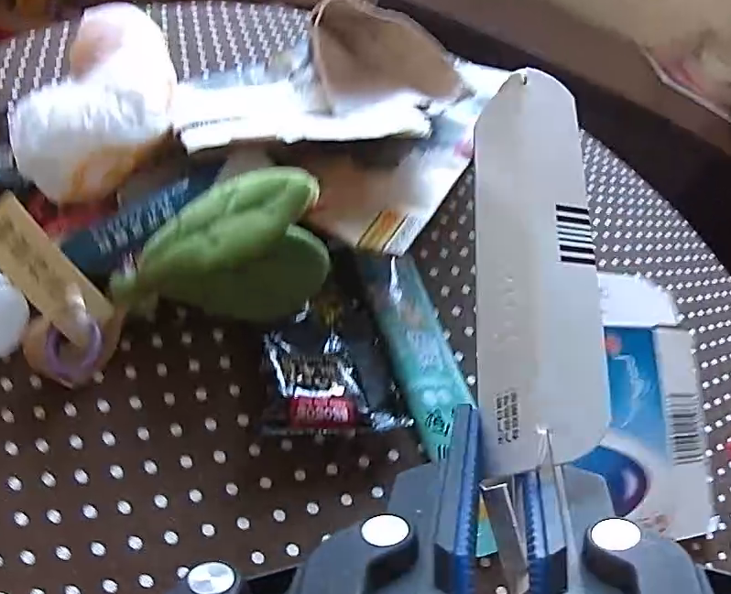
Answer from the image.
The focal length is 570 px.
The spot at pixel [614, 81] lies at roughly 0.798 m from the camera.
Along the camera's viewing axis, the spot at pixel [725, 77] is 0.978 m out.
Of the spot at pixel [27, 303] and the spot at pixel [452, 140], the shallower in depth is the spot at pixel [27, 303].
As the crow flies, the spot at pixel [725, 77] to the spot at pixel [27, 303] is 1.286 m.
